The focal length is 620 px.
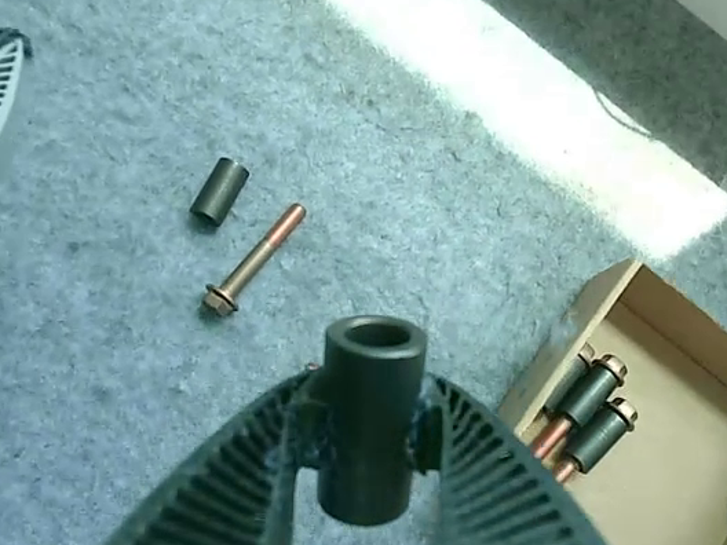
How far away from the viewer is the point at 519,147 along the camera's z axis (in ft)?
1.253

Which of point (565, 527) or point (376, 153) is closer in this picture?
point (565, 527)

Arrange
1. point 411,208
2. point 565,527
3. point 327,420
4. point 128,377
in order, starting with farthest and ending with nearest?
point 411,208 > point 128,377 > point 327,420 > point 565,527

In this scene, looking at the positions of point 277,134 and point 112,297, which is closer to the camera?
point 112,297

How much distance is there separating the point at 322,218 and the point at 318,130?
0.054 metres

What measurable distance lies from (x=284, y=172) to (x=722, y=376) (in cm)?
28.1

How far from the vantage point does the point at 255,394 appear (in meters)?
0.327

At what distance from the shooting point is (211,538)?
0.085 m

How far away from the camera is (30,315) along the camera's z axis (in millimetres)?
322

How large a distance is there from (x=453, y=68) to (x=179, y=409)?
0.258 m

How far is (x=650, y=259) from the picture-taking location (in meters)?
0.375

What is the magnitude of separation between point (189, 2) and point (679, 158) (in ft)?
1.054

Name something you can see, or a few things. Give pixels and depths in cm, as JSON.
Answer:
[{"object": "cardboard box", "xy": [697, 452], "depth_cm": 34.6}, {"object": "loose bolt", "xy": [254, 262], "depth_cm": 33.3}, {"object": "carpet", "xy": [84, 340], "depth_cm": 32.3}]

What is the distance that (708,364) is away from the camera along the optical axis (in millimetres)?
352

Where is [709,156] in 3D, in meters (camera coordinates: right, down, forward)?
(0.229, -0.077, 0.399)

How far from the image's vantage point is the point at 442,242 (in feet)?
1.179

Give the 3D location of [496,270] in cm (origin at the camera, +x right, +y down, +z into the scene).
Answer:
(7.8, -0.1, 36.0)

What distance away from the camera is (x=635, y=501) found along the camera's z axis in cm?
33.5
